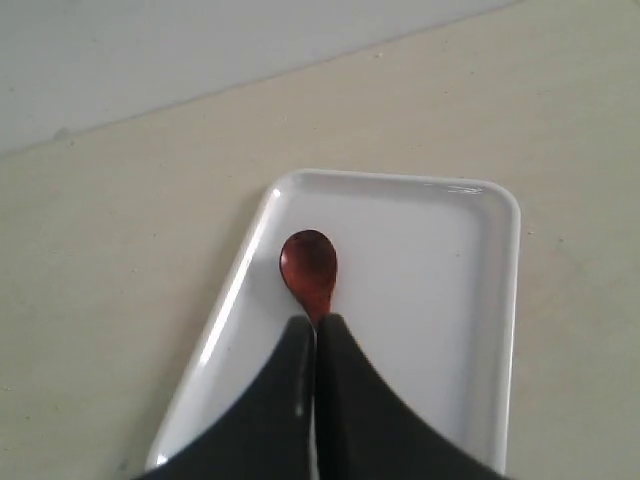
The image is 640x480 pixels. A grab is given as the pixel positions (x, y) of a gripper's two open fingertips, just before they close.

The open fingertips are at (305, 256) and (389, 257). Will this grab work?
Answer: No

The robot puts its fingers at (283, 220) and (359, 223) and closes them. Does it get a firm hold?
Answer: No

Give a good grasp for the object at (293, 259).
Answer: [[270, 277], [354, 276]]

